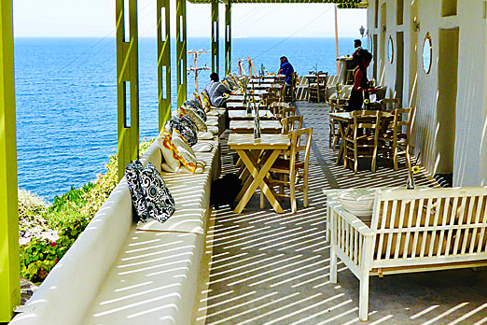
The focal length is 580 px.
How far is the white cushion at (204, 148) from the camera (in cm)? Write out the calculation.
Edges: (191, 147), (214, 146)
Physical size ≈ 29.5 cm
Size in pixels = √((214 - 191)² + (147 - 146)²) = 23 px
Distance from the camera = focal length × physical size / size in pixels = 580 × 29.5 / 23 = 743.9 cm
